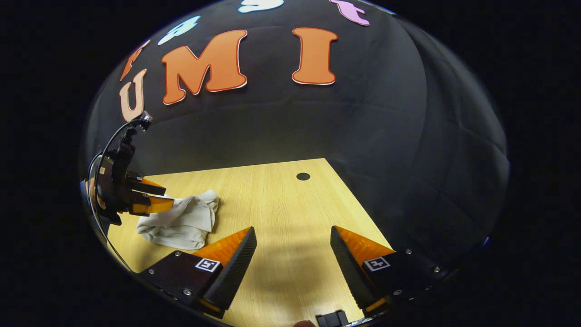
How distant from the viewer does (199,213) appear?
333 mm

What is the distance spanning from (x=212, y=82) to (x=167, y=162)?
1.741ft

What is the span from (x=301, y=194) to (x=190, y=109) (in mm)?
558

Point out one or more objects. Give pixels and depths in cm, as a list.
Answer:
- table (281, 204): 43.7 cm

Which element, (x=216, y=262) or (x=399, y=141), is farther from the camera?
(x=399, y=141)

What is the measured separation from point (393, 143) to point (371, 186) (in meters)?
0.283

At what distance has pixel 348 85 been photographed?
446 millimetres

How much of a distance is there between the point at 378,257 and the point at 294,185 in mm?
459

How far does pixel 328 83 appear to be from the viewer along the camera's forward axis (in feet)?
1.438

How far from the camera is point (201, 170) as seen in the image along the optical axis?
653mm

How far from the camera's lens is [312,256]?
0.863 ft

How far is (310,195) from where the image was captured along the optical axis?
0.469 meters

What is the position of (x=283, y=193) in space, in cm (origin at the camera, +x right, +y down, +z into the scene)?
(-2.9, 10.2, 48.6)

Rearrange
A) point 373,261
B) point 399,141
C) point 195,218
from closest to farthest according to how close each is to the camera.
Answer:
point 373,261
point 195,218
point 399,141

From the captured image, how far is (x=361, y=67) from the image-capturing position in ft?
1.279

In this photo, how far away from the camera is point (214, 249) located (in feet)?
0.292

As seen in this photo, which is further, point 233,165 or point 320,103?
point 233,165

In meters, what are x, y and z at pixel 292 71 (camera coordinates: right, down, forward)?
(0.005, -0.370, 0.396)
